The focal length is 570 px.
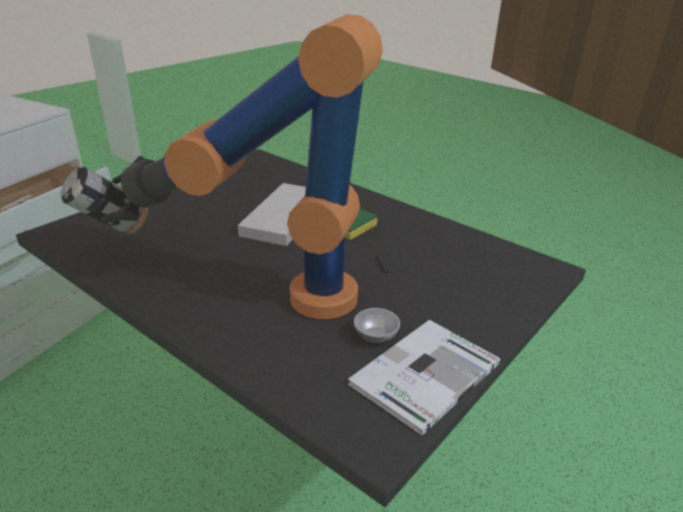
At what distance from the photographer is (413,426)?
32.72 inches

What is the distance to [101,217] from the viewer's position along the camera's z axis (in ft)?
3.67

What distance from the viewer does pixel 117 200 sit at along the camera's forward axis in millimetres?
1126

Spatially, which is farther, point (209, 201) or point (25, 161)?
point (25, 161)

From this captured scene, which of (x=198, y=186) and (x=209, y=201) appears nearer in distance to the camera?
(x=198, y=186)

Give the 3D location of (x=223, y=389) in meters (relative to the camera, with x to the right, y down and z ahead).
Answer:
(-0.190, 0.217, 0.922)

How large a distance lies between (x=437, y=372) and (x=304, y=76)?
0.50 meters

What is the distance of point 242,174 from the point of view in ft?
5.27

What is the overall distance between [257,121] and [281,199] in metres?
0.51

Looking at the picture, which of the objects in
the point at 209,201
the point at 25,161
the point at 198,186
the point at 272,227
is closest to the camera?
the point at 198,186

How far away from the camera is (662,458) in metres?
1.73

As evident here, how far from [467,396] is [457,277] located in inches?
13.53

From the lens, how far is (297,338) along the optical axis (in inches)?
39.42

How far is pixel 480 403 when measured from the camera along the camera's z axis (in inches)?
75.66

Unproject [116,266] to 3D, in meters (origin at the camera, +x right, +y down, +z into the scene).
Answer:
(-0.464, 0.023, 1.187)

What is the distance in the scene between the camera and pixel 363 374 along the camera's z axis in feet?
2.98

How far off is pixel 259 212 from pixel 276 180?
0.815 ft
